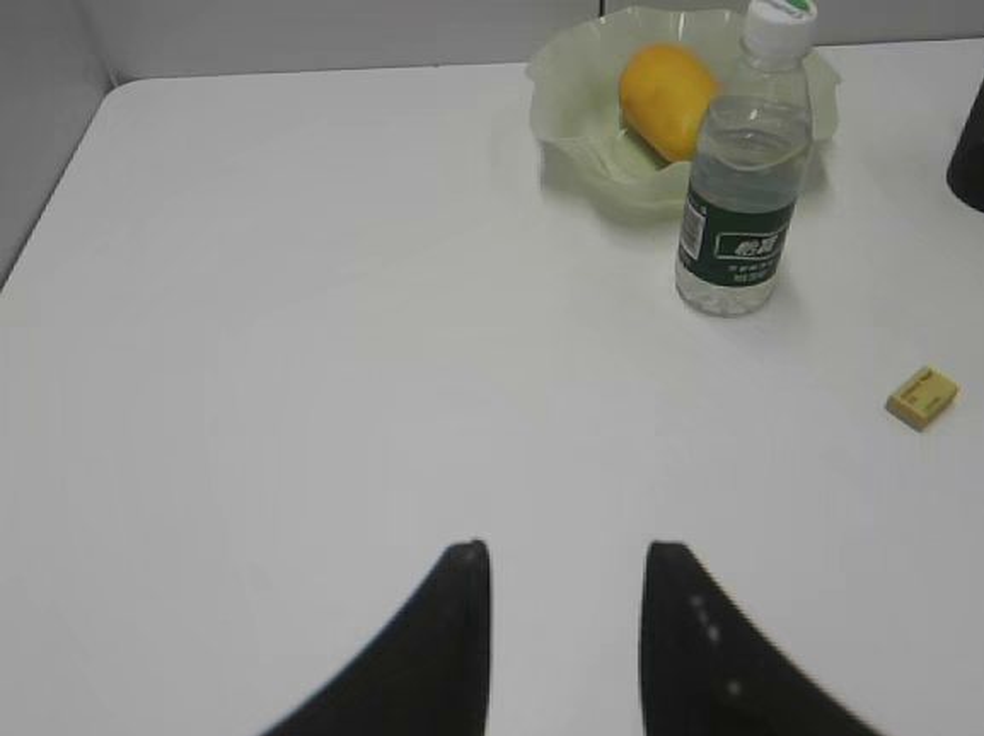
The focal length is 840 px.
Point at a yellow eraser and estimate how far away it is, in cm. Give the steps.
Pixel: (926, 392)
Edges: (907, 382), (938, 413)
Size in the image = sqrt((938 - 907)^2 + (413 - 382)^2) = 44 px
True size ≈ 2.2 cm
Distance = focal length * true size / size in the image = 840 * 2.2 / 44 = 42.0 cm
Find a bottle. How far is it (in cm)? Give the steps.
Pixel: (752, 154)
Edges: (698, 145), (805, 166)
Size in the image = sqrt((805 - 698)^2 + (166 - 145)^2) = 109 px
True size ≈ 5.5 cm
Distance = focal length * true size / size in the image = 840 * 5.5 / 109 = 42.4 cm
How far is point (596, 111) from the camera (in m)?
0.614
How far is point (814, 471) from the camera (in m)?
0.419
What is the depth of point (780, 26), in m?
0.378
